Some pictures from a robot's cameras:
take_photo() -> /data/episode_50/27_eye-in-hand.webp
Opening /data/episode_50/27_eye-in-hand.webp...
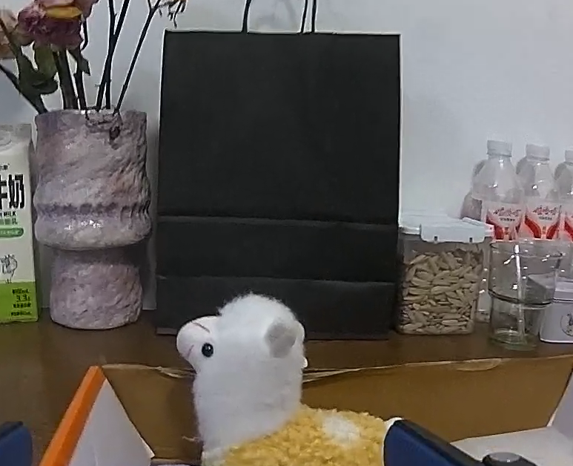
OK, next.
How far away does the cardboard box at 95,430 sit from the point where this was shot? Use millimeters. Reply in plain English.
Somewhere near 257 millimeters.

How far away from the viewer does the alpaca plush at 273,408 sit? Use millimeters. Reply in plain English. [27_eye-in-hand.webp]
About 263 millimeters.

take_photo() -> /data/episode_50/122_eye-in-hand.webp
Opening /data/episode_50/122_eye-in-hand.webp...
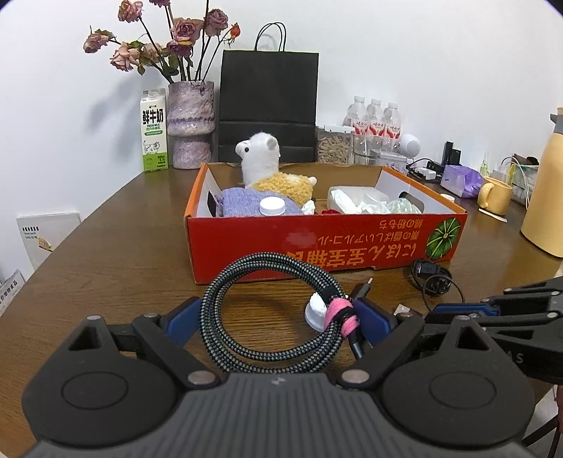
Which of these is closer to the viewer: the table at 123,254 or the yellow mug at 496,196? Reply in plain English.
Closer: the table

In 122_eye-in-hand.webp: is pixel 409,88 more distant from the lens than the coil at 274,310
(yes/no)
Yes.

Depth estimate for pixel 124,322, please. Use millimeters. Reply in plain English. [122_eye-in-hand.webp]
It's 196 millimeters away.

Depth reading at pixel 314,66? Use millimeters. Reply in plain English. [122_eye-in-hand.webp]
Somewhere near 577 millimeters.

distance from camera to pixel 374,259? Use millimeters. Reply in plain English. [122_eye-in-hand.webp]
About 271 millimeters.

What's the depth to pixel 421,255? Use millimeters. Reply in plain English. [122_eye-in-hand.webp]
Looks like 285 millimeters.

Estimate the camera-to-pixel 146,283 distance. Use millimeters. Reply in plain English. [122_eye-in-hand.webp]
247 millimeters, roughly.

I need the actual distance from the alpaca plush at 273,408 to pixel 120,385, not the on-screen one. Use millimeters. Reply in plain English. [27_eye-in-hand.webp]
About 103 millimeters.

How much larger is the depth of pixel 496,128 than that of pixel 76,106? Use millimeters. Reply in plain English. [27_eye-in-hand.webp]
Around 145 millimeters deeper.

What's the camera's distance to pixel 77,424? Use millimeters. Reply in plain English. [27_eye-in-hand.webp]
The camera is 238 millimeters from pixel 77,424.

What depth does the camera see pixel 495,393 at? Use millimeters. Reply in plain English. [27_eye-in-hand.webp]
344 millimeters or so.

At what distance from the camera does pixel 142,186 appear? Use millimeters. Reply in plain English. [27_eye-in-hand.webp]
Depth: 595 millimeters.

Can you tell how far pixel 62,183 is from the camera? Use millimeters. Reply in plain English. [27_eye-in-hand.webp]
The depth is 549 millimeters.

